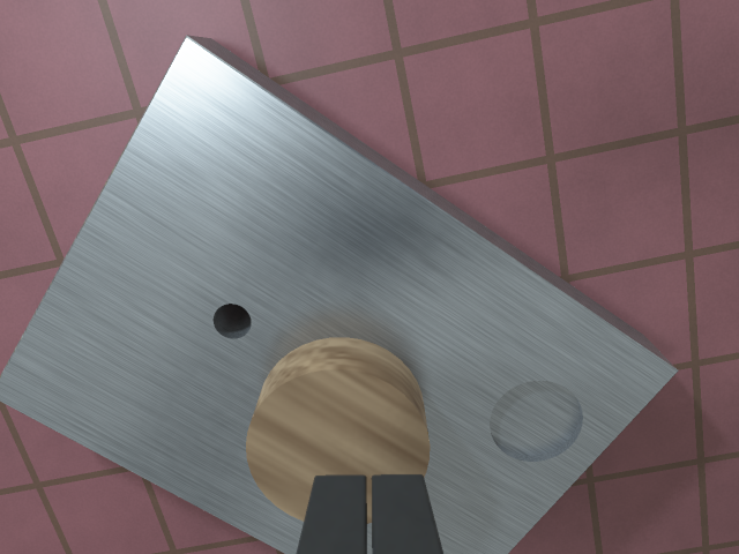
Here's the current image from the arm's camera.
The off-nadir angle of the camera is 19 deg.
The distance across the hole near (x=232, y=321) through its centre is 1 centimeter.
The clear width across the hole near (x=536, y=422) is 3 centimeters.
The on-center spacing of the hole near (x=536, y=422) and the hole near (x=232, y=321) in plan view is 10 centimeters.
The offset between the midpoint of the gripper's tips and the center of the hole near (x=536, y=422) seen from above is 6 centimeters.
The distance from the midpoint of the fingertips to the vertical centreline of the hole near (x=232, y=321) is 4 centimeters.
